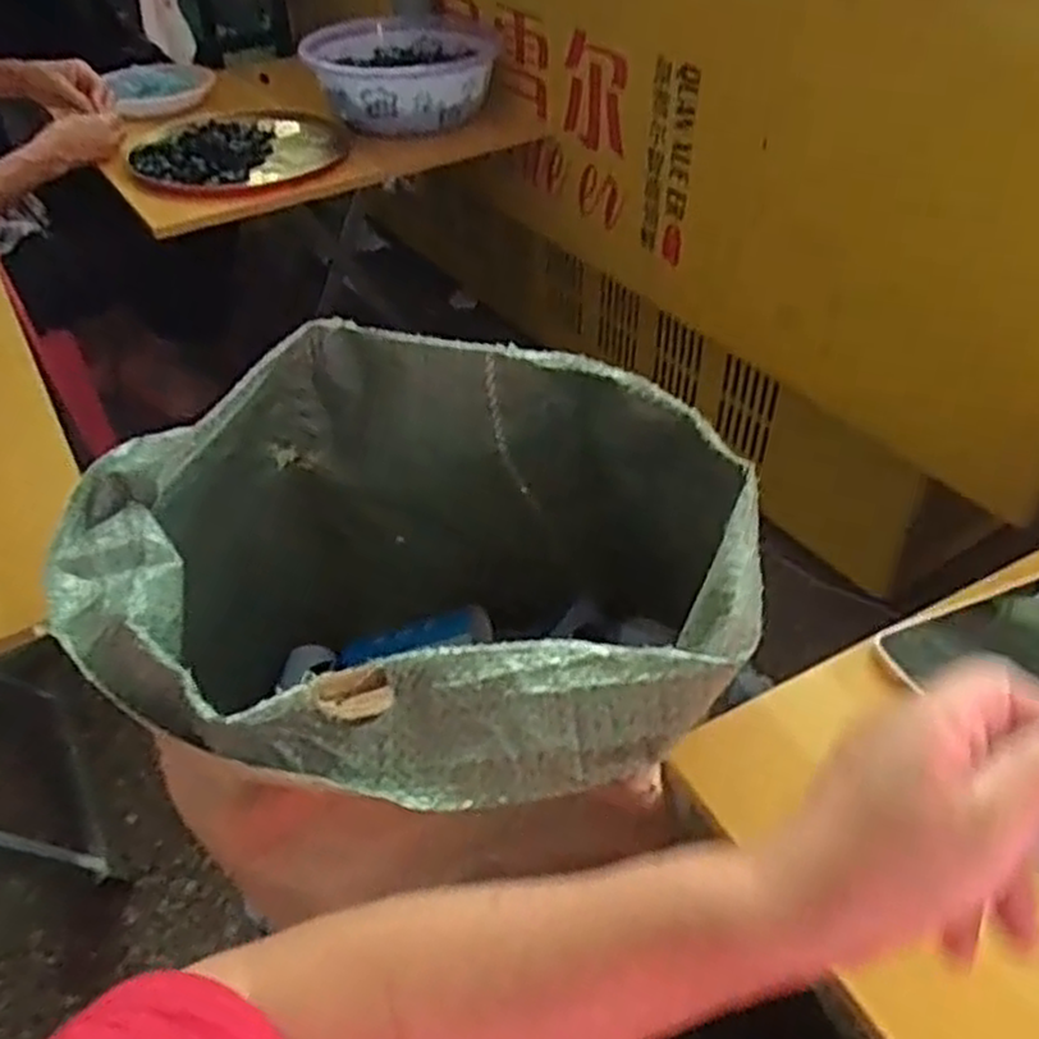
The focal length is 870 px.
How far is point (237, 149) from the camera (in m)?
1.224
